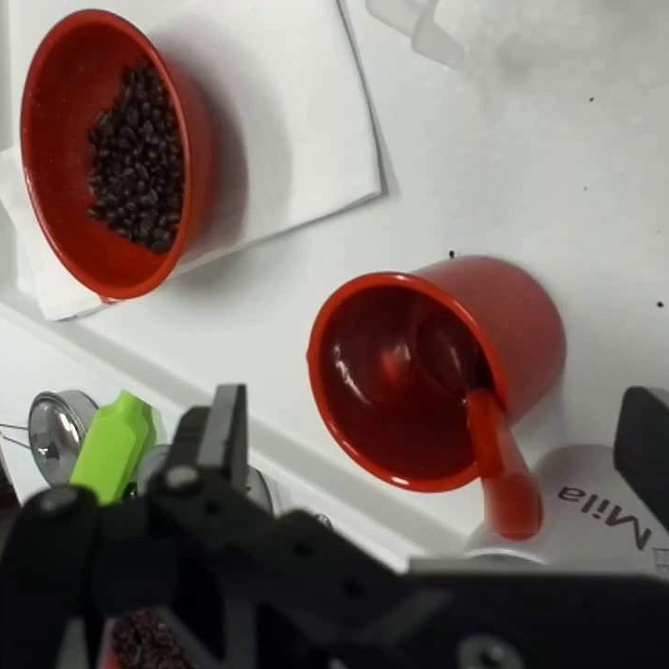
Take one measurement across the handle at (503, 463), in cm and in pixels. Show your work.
Physical size ≈ 1.2 cm
Endpoints: (478, 468), (523, 460)
Size in the image = √((523 − 478)² + (468 − 460)²) = 46 px
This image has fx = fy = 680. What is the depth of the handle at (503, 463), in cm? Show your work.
Depth = focal length × physical size ÷ size in the image = 680 × 1.2 ÷ 46 = 17.7 cm
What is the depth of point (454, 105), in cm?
30.8
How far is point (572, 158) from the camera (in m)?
0.281
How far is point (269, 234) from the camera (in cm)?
38.6
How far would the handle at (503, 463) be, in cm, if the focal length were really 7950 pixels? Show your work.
Depth = focal length × physical size ÷ size in the image = 7950 × 1.2 ÷ 46 = 207.4 cm
